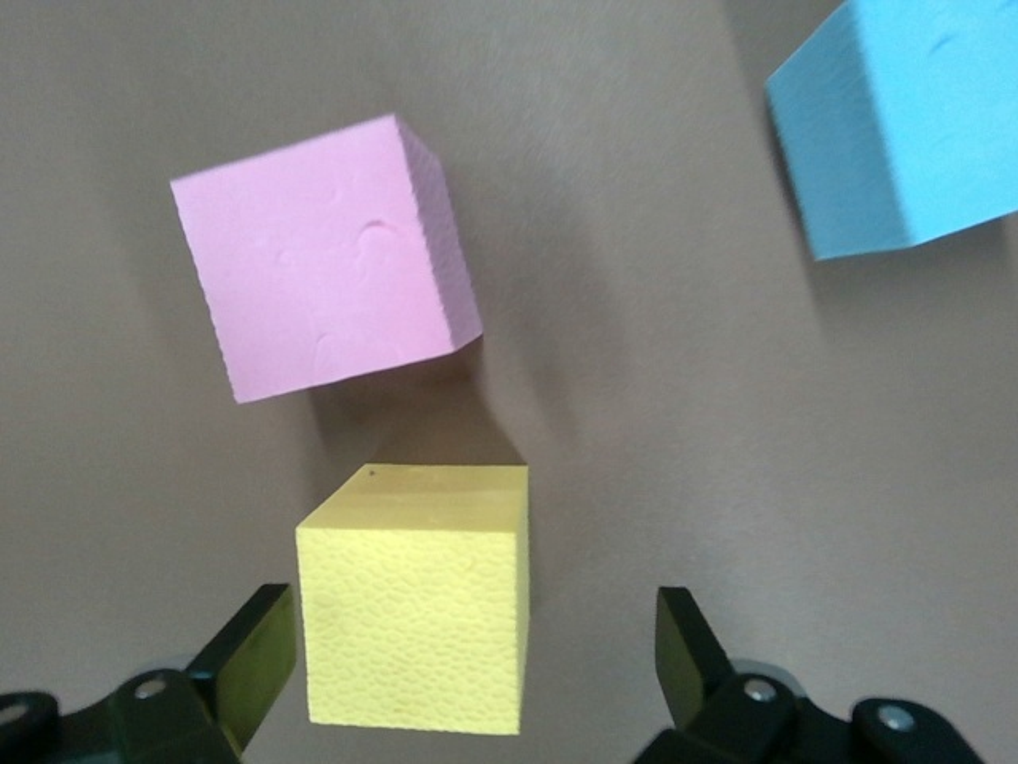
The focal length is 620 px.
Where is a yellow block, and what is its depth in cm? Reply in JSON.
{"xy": [415, 581], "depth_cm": 16.7}
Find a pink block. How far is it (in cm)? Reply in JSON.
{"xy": [323, 239], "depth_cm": 15.5}
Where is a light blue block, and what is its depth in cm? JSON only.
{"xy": [896, 102], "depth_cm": 14.4}
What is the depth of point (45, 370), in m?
0.230
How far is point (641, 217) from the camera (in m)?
0.206
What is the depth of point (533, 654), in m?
0.235
